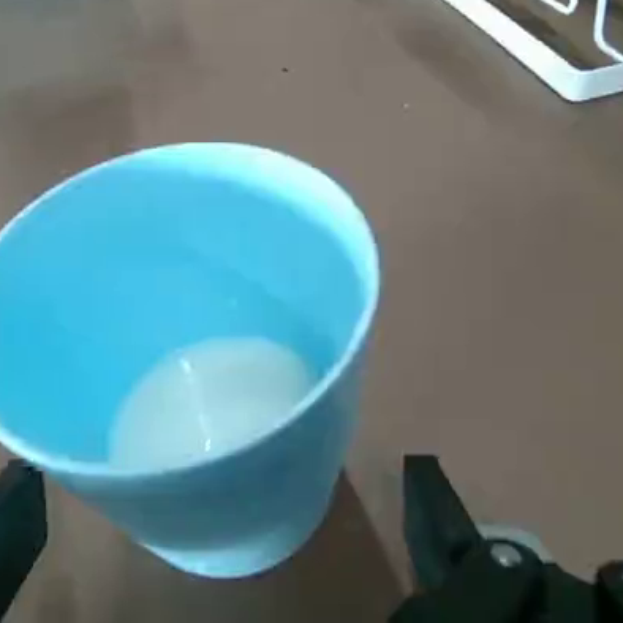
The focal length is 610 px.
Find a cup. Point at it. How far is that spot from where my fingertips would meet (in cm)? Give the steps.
Where the fingertips would meet: pixel (229, 460), depth ≈ 15.6 cm
Cup: pixel (182, 323), depth ≈ 16.4 cm
Ahead = object depth − fingertip depth = 16.4 − 15.6 = 0.8 cm
Right of the fingertips ≈ -1.3 cm
Down from the fingertips ≈ -3.4 cm
Straight-line distance = √(ahead² + right² + down²) = √(0.8² + (-1.3)² + (-3.4)²) = 3.7 cm
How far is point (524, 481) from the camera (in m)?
0.16
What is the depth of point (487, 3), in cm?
31.9
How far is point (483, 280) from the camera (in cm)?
20.8
